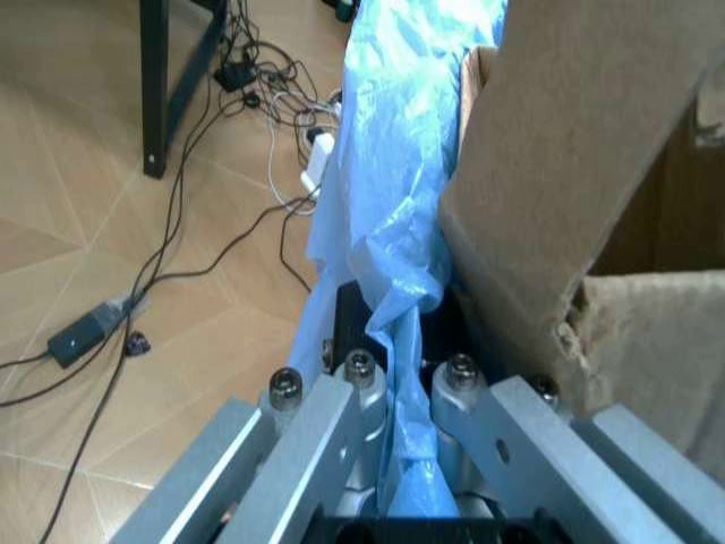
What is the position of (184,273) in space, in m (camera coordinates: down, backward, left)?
(-0.004, -1.033, 0.500)

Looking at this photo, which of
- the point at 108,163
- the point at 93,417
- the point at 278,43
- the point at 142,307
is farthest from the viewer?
the point at 278,43

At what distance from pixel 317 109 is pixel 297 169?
362 mm

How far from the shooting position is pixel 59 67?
1.215m

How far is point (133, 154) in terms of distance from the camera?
116.0 cm

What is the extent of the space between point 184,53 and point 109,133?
47.9 centimetres

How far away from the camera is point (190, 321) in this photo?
38.41 inches

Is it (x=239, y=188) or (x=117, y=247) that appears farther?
(x=239, y=188)

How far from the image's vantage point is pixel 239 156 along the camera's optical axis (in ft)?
4.398

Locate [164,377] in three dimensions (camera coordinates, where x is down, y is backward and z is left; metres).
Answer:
(0.186, -0.885, 0.475)

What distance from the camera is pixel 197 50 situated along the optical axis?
1408 mm

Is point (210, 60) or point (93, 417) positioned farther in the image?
point (210, 60)

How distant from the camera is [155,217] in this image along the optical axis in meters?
1.085

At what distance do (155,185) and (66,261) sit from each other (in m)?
0.302

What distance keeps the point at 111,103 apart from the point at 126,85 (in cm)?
9.8

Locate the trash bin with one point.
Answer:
(385,227)

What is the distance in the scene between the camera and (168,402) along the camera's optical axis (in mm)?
861

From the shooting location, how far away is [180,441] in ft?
2.711
